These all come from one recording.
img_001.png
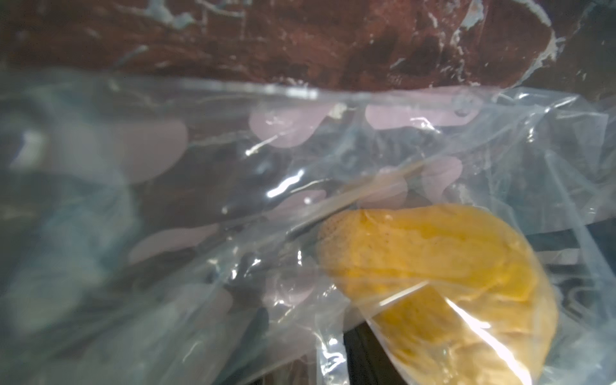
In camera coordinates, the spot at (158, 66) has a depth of 6.2 cm.
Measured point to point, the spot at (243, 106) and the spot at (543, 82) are 18.1 cm apart.
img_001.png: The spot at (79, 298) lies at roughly 7.1 cm from the camera.
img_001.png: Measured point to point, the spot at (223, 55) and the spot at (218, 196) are 4.3 cm apart.
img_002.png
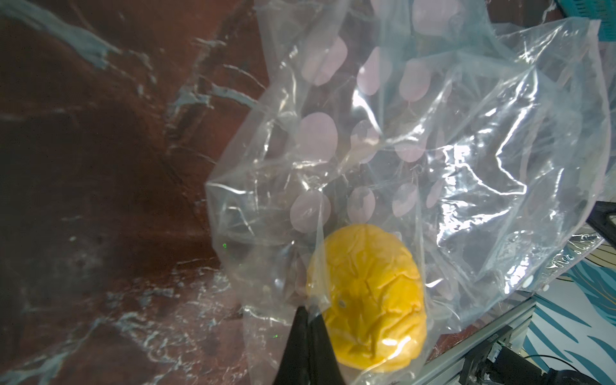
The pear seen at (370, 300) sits 10.0 cm from the camera.
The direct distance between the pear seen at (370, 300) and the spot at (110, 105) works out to 12.8 cm.
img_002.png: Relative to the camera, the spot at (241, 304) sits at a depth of 12.2 cm.
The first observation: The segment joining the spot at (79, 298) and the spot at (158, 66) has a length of 7.5 cm.
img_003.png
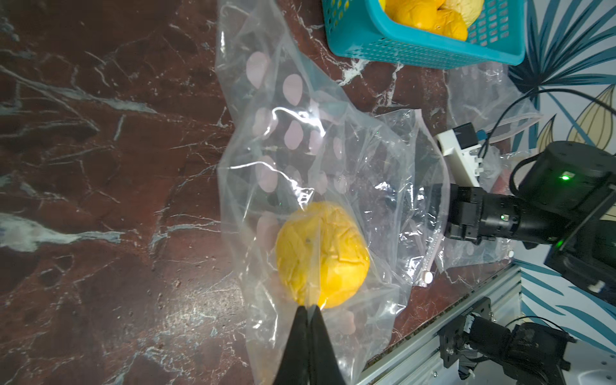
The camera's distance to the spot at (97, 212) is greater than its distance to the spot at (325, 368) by 11.2 cm.
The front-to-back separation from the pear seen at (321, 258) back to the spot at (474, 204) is 15.5 cm.
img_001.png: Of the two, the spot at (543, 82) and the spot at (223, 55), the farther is the spot at (543, 82).
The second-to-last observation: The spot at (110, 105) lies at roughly 7.8 cm from the camera.
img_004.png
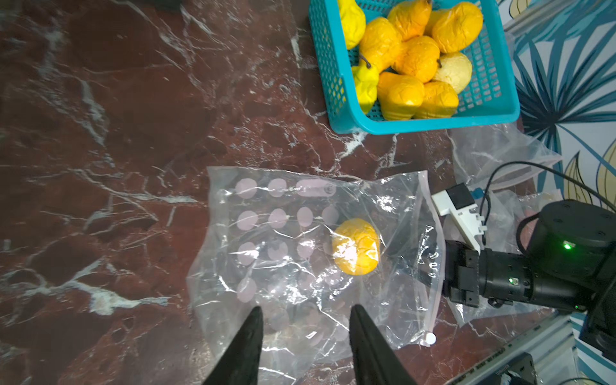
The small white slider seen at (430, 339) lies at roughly 30.0 cm from the camera.
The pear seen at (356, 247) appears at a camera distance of 27.2 cm.
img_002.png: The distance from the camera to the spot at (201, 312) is 11.1 cm.
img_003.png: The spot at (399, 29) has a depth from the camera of 19.3 cm.
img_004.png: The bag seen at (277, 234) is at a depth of 28.9 cm.
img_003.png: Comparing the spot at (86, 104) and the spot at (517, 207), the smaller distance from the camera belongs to the spot at (86, 104).
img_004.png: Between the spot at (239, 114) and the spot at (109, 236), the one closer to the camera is the spot at (109, 236).
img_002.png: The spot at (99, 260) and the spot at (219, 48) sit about 9.5 cm from each other.
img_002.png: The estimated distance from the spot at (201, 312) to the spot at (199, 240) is 3.8 cm.
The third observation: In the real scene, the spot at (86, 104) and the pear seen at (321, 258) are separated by 21.4 cm, point to point.
